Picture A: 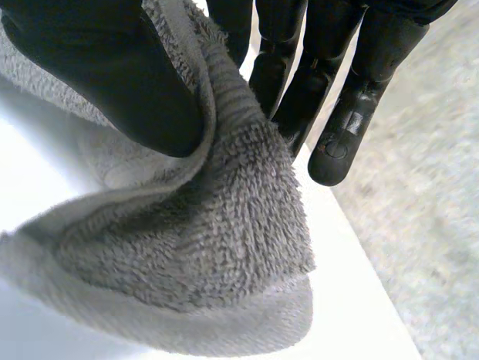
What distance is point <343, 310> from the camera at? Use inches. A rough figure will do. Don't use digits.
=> twenty inches
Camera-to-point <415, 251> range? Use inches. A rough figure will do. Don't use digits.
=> twenty-four inches
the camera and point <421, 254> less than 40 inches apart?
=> yep
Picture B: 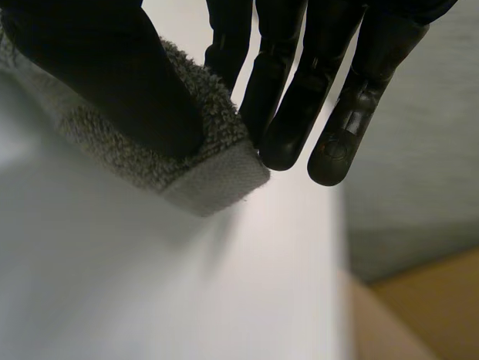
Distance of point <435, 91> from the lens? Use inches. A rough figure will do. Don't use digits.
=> twenty-three inches
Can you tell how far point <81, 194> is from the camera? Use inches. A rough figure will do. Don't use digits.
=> six inches
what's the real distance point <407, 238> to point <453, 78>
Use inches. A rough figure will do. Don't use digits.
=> seventeen inches
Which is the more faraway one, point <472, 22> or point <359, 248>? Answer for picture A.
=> point <359, 248>
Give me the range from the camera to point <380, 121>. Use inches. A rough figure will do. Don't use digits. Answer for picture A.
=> twenty-five inches
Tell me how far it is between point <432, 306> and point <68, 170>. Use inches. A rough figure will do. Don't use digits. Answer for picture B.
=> thirty-two inches
